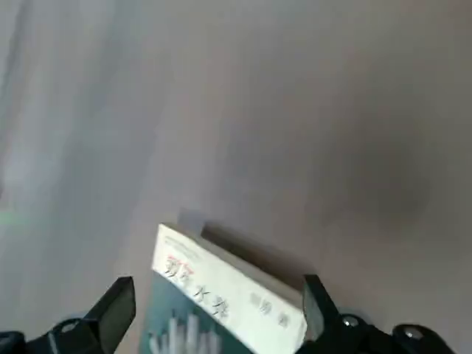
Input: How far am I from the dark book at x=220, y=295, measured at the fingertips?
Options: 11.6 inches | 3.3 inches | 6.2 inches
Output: 3.3 inches
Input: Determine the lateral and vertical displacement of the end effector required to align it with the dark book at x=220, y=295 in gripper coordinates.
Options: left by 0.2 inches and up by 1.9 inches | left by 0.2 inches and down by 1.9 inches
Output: left by 0.2 inches and down by 1.9 inches
